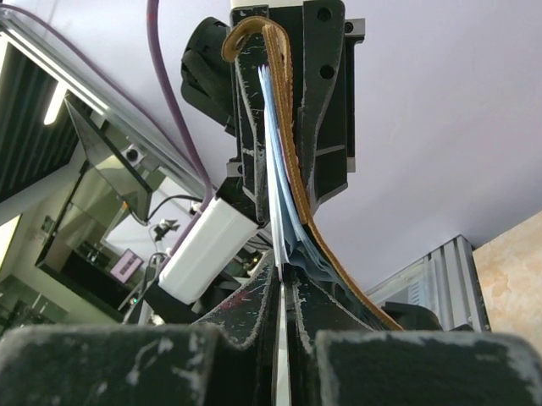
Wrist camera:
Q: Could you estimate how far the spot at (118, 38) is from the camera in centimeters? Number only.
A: 68.0
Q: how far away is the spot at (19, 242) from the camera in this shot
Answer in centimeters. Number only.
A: 452.3
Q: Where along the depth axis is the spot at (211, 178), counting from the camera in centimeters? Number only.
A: 77.7
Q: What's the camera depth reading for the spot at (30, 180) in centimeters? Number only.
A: 425.5
